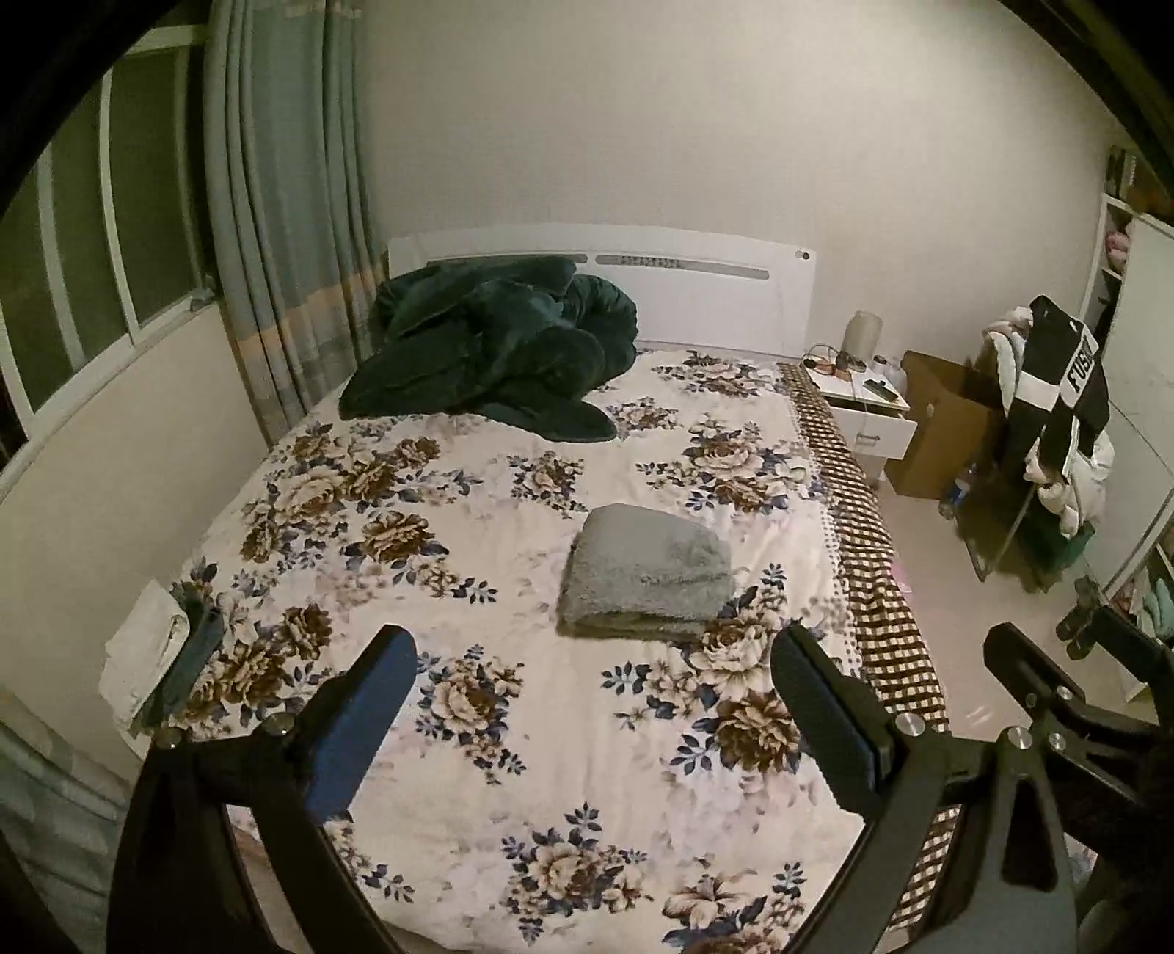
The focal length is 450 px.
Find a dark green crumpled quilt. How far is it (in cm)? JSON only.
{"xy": [491, 348], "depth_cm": 119.1}
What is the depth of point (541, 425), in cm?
124.0
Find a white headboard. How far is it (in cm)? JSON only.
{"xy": [704, 293], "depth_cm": 168.8}
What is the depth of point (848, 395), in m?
1.57
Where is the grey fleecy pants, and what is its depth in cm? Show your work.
Position in the image: (646, 577)
Edges: (564, 567), (734, 581)
Size in the image = √((734 - 564)² + (581 - 567)²) = 171 px
True size ≈ 31.7 cm
Distance = focal length · true size / size in the image = 450 · 31.7 / 171 = 83.4 cm
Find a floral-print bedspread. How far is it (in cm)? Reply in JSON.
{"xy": [456, 557], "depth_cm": 91.8}
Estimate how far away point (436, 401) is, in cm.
127.8
